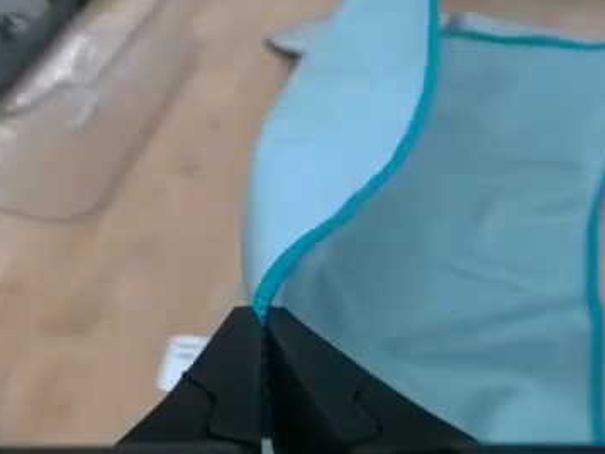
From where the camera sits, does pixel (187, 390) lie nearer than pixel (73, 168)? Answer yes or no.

Yes.

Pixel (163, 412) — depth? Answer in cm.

6.3 centimetres.

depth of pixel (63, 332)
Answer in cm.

30.4 centimetres.

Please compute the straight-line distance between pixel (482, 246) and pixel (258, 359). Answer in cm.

29.1 centimetres.

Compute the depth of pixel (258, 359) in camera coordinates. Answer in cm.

8.0 centimetres.

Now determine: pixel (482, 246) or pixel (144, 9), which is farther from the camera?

Pixel (144, 9).

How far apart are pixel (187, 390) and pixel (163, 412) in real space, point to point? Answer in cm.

0.6 centimetres.

